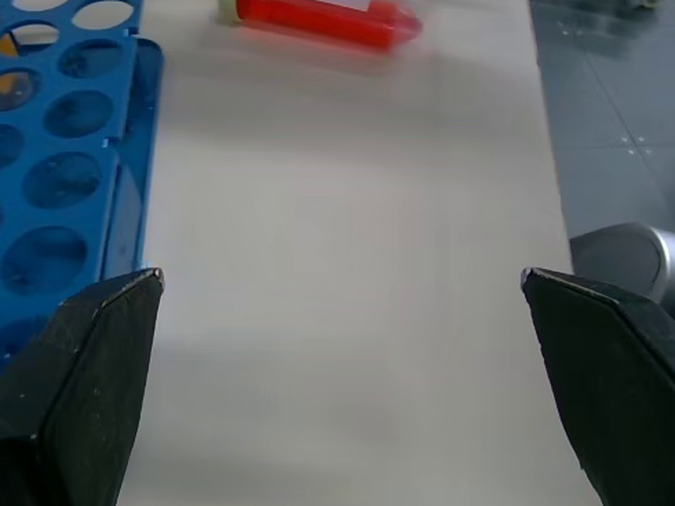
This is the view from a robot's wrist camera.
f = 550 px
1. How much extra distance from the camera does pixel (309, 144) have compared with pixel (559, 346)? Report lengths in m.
0.180 m
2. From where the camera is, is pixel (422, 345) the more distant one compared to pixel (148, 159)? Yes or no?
no
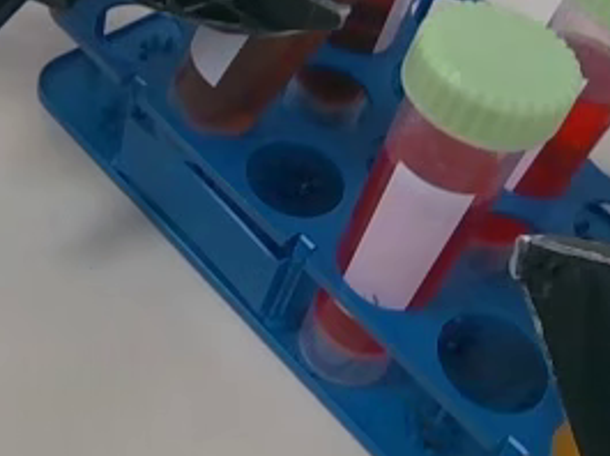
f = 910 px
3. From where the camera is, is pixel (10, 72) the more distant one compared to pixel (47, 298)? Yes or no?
yes
